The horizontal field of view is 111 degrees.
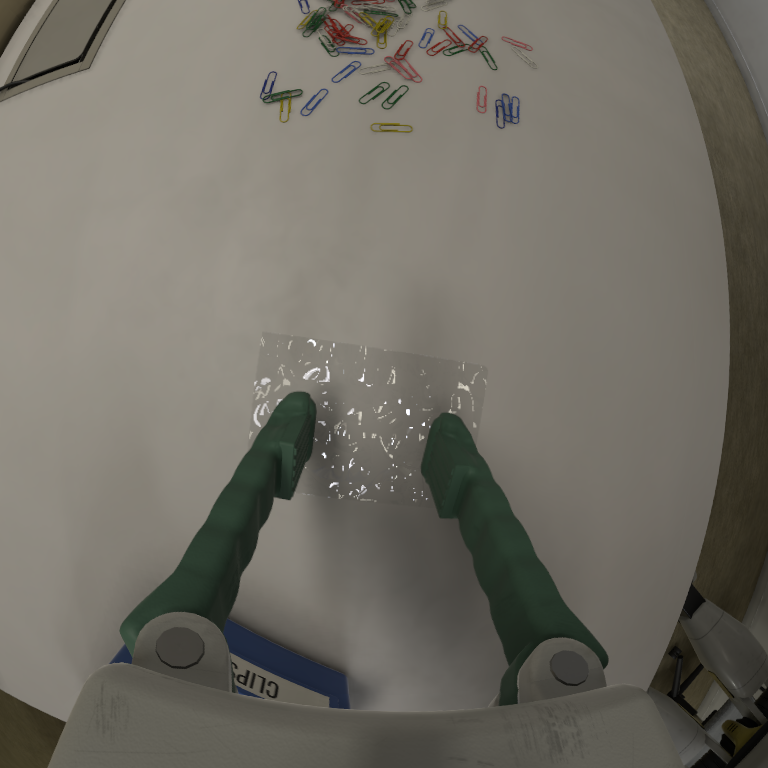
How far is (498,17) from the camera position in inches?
8.81

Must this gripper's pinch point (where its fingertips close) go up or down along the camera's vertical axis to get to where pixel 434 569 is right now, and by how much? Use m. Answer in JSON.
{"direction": "down", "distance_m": 0.097}

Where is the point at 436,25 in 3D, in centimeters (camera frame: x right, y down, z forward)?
(4.1, -28.2, 21.9)

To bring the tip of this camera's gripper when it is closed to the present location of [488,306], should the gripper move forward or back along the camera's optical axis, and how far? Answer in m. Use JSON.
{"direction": "forward", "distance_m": 0.058}

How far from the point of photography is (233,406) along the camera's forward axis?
0.22 metres

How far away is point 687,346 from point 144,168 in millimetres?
424

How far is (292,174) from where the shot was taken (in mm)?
217

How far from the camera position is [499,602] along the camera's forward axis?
0.10m

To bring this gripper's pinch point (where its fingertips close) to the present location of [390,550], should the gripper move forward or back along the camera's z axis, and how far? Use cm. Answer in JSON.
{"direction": "forward", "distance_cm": 5.9}

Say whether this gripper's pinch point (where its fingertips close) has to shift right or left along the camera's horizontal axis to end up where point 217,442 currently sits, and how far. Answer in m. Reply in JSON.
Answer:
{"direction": "left", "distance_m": 0.093}

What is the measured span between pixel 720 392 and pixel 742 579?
1.98 metres

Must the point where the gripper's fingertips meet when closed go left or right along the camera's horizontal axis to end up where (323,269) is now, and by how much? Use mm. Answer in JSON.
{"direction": "left", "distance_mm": 29}

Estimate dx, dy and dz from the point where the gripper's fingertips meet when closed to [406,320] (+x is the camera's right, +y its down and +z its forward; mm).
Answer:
(19, -61, 53)

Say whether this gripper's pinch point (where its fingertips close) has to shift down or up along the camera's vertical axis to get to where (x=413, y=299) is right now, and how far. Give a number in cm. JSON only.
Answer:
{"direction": "up", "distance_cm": 7.3}

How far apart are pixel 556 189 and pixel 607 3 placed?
301mm

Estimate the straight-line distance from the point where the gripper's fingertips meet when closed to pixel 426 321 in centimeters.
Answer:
8.7

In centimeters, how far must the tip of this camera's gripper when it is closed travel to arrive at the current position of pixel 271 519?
10.0

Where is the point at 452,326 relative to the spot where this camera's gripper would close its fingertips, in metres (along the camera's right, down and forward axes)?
(0.047, -0.058, 0.056)

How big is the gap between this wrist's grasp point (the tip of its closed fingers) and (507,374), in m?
0.11

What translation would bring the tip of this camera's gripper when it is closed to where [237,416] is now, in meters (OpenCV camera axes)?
(-0.080, -0.005, 0.046)
